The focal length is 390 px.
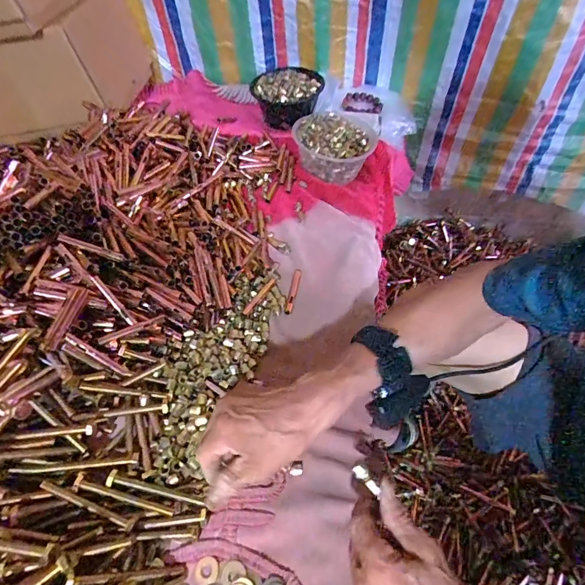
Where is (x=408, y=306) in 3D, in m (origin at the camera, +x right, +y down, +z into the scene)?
(0.124, 0.015, 0.420)

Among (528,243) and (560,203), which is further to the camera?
(528,243)

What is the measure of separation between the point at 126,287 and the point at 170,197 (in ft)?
0.727

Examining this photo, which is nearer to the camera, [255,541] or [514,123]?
[255,541]

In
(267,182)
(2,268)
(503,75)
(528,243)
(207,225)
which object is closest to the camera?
(2,268)

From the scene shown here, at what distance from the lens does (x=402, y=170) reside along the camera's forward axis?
4.006 ft

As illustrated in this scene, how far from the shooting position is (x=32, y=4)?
2.110ft

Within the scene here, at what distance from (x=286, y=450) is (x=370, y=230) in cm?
47.6

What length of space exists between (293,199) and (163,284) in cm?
33.4

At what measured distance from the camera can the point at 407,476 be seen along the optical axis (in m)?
0.814

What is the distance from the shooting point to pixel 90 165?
2.076 feet

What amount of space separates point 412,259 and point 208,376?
84.3 centimetres

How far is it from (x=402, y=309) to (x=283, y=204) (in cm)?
41.7

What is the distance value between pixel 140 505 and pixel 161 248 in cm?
33.5

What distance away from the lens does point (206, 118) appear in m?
0.967

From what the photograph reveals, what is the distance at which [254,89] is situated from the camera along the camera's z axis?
92.4cm

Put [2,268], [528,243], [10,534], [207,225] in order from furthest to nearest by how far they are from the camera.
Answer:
[528,243] > [207,225] > [2,268] > [10,534]

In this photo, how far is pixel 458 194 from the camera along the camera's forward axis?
1233 millimetres

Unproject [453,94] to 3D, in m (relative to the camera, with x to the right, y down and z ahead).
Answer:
(0.418, -0.512, 1.020)

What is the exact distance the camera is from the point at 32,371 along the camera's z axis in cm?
46.7

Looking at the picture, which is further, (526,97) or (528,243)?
(528,243)

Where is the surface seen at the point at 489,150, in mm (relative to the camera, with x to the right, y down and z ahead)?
(527, -378, 1054)

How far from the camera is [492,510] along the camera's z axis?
2.460 feet
